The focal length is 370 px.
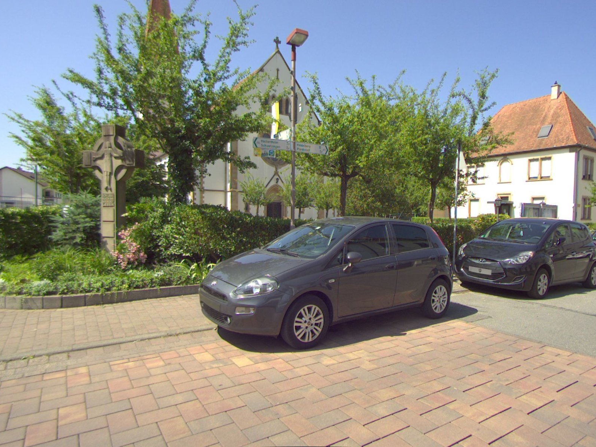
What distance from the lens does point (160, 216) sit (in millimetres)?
7568

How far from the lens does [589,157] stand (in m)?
32.9

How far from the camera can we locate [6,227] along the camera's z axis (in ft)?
26.5

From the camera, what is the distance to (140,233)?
740 cm

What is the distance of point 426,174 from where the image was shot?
37.3ft

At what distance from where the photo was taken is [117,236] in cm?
744

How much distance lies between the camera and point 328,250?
454 centimetres

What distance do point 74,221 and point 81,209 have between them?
10.9 inches

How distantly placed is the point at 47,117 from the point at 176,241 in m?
7.23

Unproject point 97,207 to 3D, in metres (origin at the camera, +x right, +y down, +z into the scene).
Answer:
(-4.31, -0.33, 8.01)

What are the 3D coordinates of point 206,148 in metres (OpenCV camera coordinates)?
(-1.81, -1.43, 7.37)

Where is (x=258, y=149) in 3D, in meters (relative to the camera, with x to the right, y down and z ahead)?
(-0.73, -1.33, 6.91)

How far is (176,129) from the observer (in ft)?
24.6

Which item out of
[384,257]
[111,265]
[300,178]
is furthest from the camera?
[300,178]

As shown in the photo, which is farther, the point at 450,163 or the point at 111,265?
the point at 450,163

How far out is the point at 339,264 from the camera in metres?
4.53

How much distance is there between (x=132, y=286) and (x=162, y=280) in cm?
48

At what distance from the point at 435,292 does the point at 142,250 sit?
5.68 metres

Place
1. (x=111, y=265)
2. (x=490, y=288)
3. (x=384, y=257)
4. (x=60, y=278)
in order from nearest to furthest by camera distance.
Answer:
1. (x=384, y=257)
2. (x=60, y=278)
3. (x=111, y=265)
4. (x=490, y=288)

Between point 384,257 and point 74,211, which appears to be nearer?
point 384,257

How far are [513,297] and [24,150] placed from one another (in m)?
15.1

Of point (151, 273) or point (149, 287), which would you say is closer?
point (149, 287)

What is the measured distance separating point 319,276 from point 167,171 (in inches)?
169
